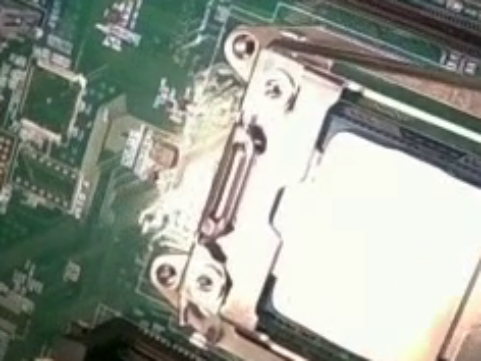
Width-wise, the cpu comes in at 3.9 centimeters.
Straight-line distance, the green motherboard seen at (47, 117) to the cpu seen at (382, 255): 9.2 centimeters.
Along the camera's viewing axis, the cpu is 16.3 centimeters out.
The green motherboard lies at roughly 19.6 centimeters from the camera.
